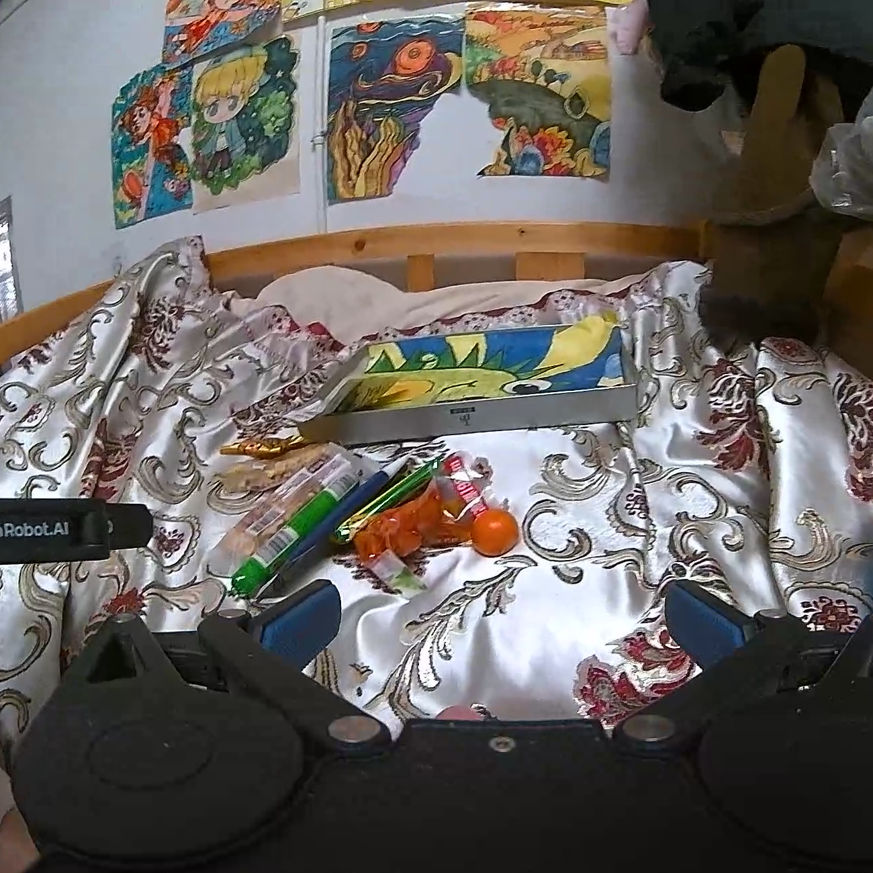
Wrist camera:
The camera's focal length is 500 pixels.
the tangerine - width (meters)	0.03
